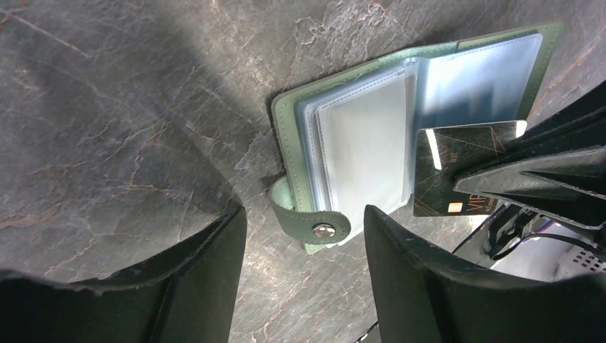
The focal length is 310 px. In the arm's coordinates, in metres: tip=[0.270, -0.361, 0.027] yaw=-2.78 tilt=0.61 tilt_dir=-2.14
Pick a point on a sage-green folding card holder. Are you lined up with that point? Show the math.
Sage-green folding card holder: at (321, 229)
Spot straight below the gripper: (303, 211)
Offset right in the picture: about -0.004 m
Offset up in the picture: about 0.007 m, ignoring height (the point only appears below the landing spot because of the viewpoint)
Picture right, in the arm's axes = (cos(yaw), sin(yaw)) = (cos(-2.78), sin(-2.78)) = (-0.935, -0.354)
Picture up, in the arm's axes = (-sin(yaw), cos(yaw)) = (0.354, -0.935)
Move = offset right * picture right + offset up * picture up = -0.004 * (-0.935, -0.354) + 0.007 * (0.354, -0.935) = (0.006, -0.005) m
Goal = tip + move = (0.270, -0.361) + (0.006, -0.005) = (0.276, -0.366) m
Length of the move = sqrt(0.006^2 + (-0.005)^2) = 0.008 m
Lined up (within 0.02 m)? 0.008 < 0.02, so yes
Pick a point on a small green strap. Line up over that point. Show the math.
Small green strap: at (297, 221)
Spot straight below the gripper: (303, 211)
Offset right in the picture: about -0.010 m
Offset up in the picture: about 0.007 m, ignoring height (the point only appears below the landing spot because of the viewpoint)
Picture right, in the arm's axes = (cos(yaw), sin(yaw)) = (cos(-2.78), sin(-2.78)) = (-0.935, -0.354)
Picture up, in the arm's axes = (-sin(yaw), cos(yaw)) = (0.354, -0.935)
Move = offset right * picture right + offset up * picture up = -0.010 * (-0.935, -0.354) + 0.007 * (0.354, -0.935) = (0.012, -0.003) m
Goal = tip + move = (0.270, -0.361) + (0.012, -0.003) = (0.282, -0.364) m
Length of the move = sqrt(0.012^2 + (-0.003)^2) = 0.012 m
Lined up to begin with (within 0.02 m)? 0.012 < 0.02, so yes
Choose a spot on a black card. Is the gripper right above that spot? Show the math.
Black card: at (453, 148)
Spot straight below the gripper: (303, 211)
Offset right in the picture: about 0.092 m
Offset up in the picture: about 0.015 m
Picture right, in the arm's axes = (cos(yaw), sin(yaw)) = (cos(-2.78), sin(-2.78)) = (-0.935, -0.354)
Picture up, in the arm's axes = (-sin(yaw), cos(yaw)) = (0.354, -0.935)
Move = offset right * picture right + offset up * picture up = 0.092 * (-0.935, -0.354) + 0.015 * (0.354, -0.935) = (-0.081, -0.047) m
Goal = tip + move = (0.270, -0.361) + (-0.081, -0.047) = (0.189, -0.408) m
Length of the move = sqrt((-0.081)^2 + (-0.047)^2) = 0.094 m
Lined up (within 0.02 m)? 0.094 >= 0.02, so no
